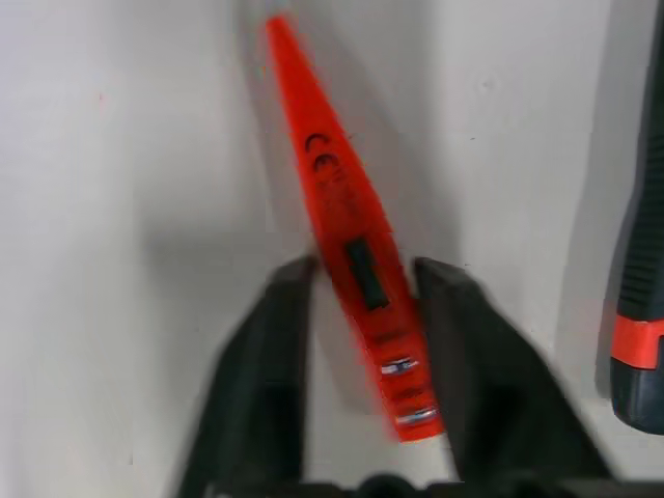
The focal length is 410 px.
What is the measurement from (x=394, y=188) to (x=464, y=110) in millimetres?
25

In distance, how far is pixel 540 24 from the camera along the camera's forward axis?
3.68 inches

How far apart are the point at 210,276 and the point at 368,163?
4.7cm

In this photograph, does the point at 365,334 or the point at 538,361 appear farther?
the point at 365,334

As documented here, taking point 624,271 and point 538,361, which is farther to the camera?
point 624,271

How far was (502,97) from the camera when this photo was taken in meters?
0.096

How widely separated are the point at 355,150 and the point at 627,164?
0.224ft

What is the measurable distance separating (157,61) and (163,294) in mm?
54

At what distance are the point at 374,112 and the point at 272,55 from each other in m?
0.026

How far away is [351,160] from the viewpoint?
9.2cm

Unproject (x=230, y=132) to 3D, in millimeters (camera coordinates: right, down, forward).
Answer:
(-23, -27, 95)

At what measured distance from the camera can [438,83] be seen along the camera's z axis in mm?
95

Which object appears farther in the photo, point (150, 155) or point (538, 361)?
point (150, 155)

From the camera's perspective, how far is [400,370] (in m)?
0.098

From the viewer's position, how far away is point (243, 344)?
3.15 inches

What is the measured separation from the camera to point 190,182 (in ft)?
0.318

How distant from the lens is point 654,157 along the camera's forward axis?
0.326 feet

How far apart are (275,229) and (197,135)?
0.028 meters

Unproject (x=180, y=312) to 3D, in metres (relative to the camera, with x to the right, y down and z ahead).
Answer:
(-0.038, 0.016, 0.102)

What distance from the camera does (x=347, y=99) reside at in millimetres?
94

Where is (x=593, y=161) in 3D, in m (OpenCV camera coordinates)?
(0.065, -0.022, 0.100)
